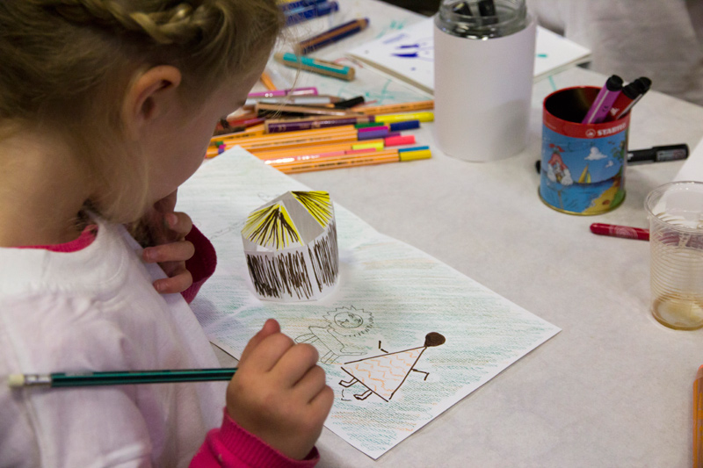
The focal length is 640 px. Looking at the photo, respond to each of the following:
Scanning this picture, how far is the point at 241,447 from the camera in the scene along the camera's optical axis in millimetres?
426

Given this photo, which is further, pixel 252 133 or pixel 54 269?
pixel 252 133

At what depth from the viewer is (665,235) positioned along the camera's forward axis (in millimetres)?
548

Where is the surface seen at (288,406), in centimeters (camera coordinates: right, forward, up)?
(-4, 43, -11)

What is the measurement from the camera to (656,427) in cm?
48

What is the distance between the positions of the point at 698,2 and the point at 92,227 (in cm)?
103

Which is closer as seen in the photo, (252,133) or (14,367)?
(14,367)

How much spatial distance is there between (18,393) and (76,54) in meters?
0.20

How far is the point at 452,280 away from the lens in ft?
2.08

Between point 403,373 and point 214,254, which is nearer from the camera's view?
point 403,373

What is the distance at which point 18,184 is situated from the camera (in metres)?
0.42

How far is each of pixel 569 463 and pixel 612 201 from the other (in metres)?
0.34

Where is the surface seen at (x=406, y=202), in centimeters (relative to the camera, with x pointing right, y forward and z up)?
(6, 76, 4)

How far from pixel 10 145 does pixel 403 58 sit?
71 centimetres

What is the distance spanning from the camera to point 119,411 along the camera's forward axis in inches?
15.9

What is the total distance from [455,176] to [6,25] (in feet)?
1.77

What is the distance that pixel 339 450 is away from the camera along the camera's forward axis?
0.48 m

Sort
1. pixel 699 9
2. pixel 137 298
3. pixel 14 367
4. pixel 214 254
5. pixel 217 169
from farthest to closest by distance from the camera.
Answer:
pixel 699 9, pixel 217 169, pixel 214 254, pixel 137 298, pixel 14 367

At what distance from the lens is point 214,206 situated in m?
0.77

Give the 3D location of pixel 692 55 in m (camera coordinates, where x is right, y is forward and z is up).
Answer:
(0.58, 1.10, 0.31)

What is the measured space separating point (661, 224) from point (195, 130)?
15.3 inches

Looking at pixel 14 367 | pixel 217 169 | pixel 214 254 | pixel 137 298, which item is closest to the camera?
pixel 14 367

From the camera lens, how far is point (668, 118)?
84 centimetres
